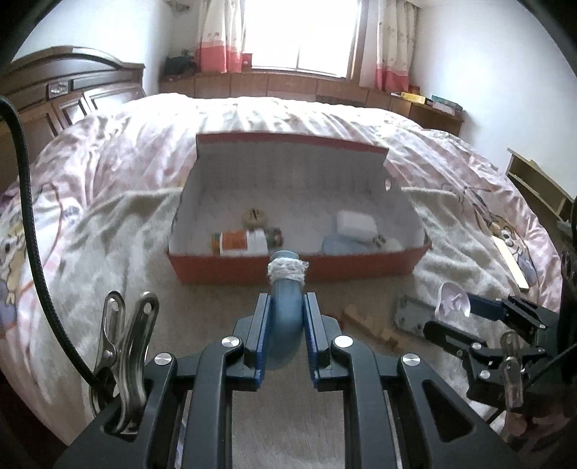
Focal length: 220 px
(1) is pixel (x=200, y=306) behind pixel (x=370, y=130) depth-wise
Solution: no
(2) Quick one: depth of pixel (x=315, y=194)? In cm, please. No need to be exact.
Solution: 33 centimeters
(3) Please report the distance between the lens and pixel (x=424, y=121). In cm, please. No need to be exact.
Solution: 183 centimeters
(4) Need the closer of pixel (x=448, y=108) and pixel (x=312, y=137) to the camera.
Solution: pixel (x=312, y=137)
(5) For this image, determine the depth of pixel (x=163, y=108). In cm, please. No need to be exact.
Solution: 68 centimeters
(6) Pixel (x=370, y=130) is how far from pixel (x=312, y=137)? In cm, please. No need to be exact.
Solution: 40 centimeters
